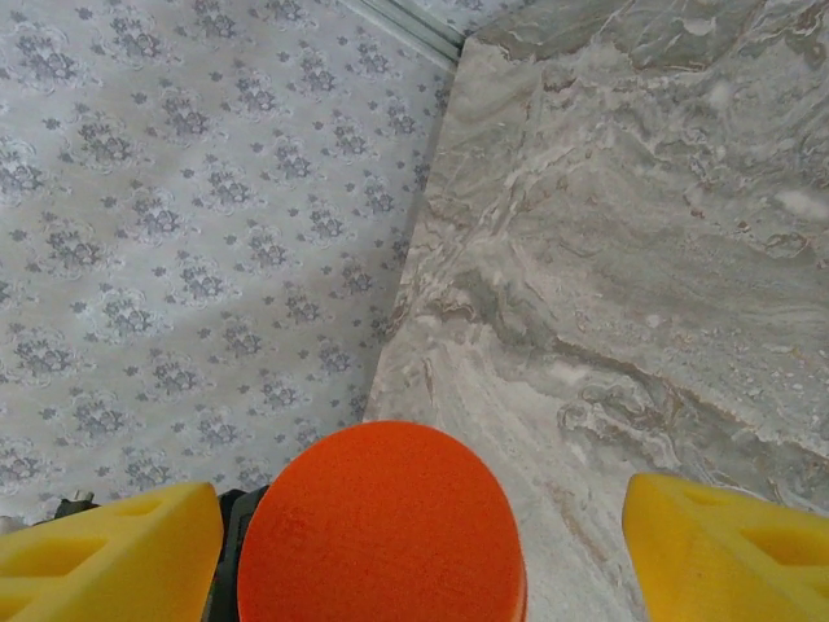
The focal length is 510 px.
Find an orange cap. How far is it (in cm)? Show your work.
Pixel: (386, 525)
Edges: (251, 521), (514, 521)
Apparent size = 514 - 251 = 263 px
Physical size ≈ 4.8 cm
Depth = focal length * physical size / apparent size = 510 * 4.8 / 263 = 9.3 cm
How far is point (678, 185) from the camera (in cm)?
37.8
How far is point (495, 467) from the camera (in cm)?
45.9
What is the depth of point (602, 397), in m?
0.39
